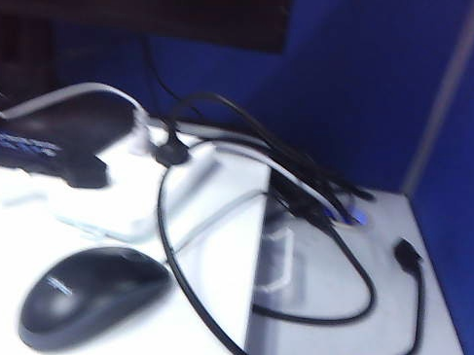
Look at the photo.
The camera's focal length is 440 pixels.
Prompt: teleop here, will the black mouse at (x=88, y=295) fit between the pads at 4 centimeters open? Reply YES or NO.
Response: NO

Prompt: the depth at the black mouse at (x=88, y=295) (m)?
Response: Close to 0.283 meters.

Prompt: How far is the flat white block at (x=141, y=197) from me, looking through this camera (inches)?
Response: 15.4 inches from the camera.

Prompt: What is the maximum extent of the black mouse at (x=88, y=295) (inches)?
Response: I'd say 3.9 inches.

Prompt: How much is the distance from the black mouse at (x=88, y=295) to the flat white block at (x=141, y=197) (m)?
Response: Estimated: 0.130 meters.

